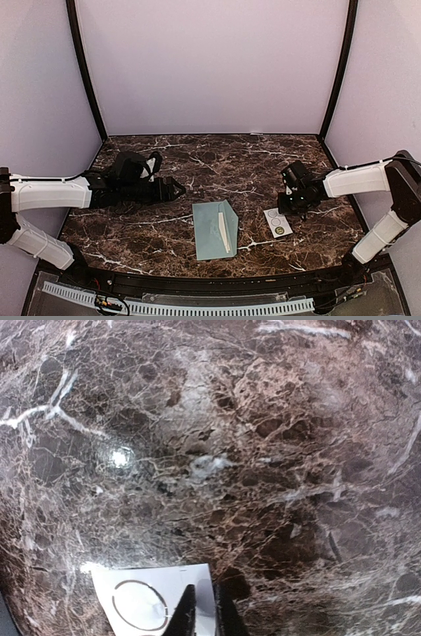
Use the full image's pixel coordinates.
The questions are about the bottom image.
| in-plane offset from the tool axis to the strip seen at [141, 600] | 3 cm left / 1 cm down |
